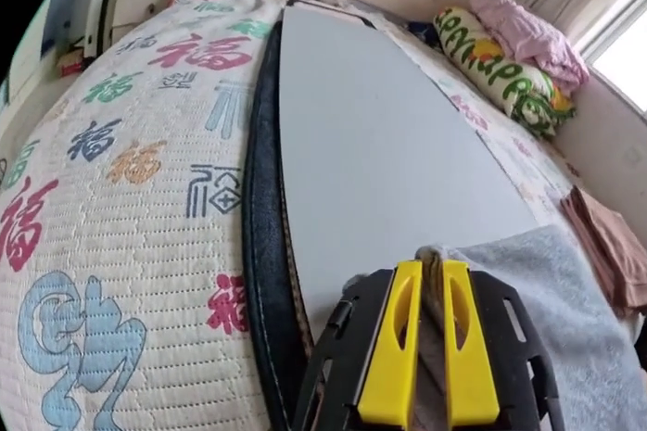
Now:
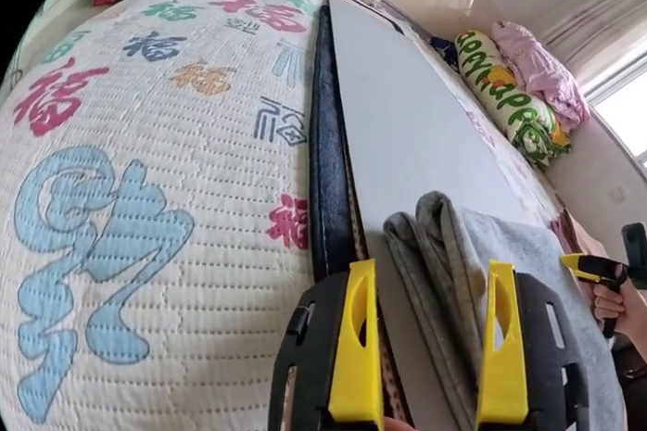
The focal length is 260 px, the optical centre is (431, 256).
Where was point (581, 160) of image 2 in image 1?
[588, 124]
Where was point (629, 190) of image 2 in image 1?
[644, 149]
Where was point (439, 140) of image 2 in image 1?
[407, 146]
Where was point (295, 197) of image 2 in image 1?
[231, 275]
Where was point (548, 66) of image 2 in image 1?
[534, 29]
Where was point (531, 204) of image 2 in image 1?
[536, 187]
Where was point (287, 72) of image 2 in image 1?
[223, 121]
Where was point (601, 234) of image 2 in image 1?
[620, 202]
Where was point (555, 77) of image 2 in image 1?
[544, 40]
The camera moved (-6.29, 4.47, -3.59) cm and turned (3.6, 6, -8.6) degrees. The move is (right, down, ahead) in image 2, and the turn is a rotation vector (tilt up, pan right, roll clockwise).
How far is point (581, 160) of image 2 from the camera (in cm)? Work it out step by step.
Same point in image 1: (588, 124)
Lens distortion: too large to triangulate
Estimated depth: about 139.7 cm
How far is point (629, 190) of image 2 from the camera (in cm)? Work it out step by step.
Same point in image 1: (644, 149)
Lens distortion: too large to triangulate
Estimated depth: about 119.9 cm
